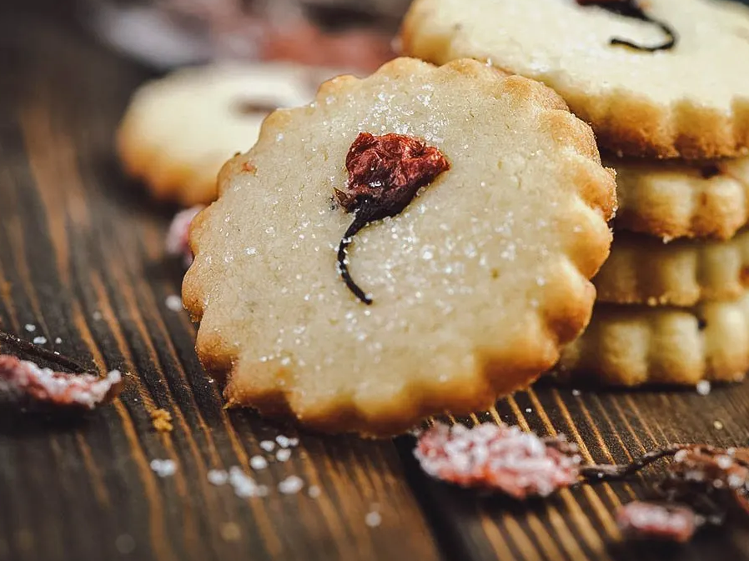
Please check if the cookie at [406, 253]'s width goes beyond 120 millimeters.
no
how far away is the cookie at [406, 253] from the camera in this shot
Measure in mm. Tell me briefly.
From where the picture was taken, the cookie at [406, 253] is about 185 millimeters away.
